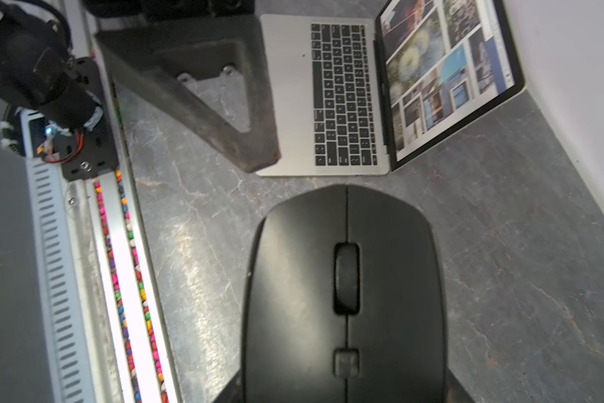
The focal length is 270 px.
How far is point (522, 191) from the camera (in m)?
0.459
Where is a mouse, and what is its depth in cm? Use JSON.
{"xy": [342, 370], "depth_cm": 7.0}
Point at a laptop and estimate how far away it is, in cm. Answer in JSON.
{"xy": [380, 85], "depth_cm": 48.1}
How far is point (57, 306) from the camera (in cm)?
35.3
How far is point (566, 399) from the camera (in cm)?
38.2
